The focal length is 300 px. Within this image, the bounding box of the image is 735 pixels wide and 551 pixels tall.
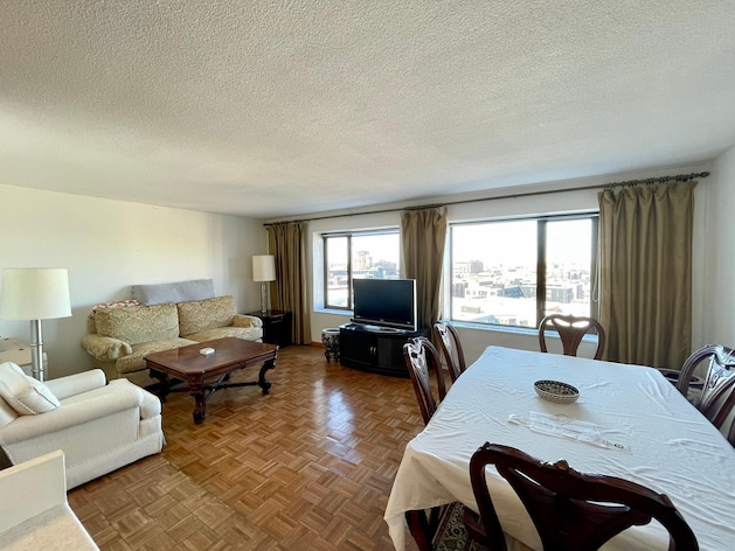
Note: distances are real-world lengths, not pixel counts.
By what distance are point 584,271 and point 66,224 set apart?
597 cm

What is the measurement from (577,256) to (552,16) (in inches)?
116

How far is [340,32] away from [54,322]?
441 cm

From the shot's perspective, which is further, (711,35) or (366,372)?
(366,372)

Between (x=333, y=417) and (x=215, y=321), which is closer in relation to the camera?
(x=333, y=417)

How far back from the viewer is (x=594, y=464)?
1032 millimetres

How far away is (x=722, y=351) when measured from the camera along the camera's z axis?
1.60m

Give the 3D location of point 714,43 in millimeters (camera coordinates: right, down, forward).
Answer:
(1352, -904, 1162)

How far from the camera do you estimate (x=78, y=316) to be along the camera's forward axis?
11.9 ft

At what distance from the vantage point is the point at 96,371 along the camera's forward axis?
8.31 feet

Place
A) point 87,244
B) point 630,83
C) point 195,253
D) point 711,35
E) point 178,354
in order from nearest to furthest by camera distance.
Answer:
point 711,35 → point 630,83 → point 178,354 → point 87,244 → point 195,253

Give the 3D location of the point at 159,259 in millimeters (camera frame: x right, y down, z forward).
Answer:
(-3024, -229, 4318)

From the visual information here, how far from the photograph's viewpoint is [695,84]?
1.42 m

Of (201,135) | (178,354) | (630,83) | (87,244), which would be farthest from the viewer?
(87,244)

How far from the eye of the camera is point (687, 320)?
104 inches

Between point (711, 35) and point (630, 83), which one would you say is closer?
point (711, 35)

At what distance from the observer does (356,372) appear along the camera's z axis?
3.92m

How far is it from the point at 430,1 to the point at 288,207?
376cm

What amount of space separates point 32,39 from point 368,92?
1290 mm

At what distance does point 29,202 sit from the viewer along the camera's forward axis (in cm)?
325

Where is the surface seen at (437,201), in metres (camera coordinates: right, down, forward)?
(0.92, -0.98, 3.91)

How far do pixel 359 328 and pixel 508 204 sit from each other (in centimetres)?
241

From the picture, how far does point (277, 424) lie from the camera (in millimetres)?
2610
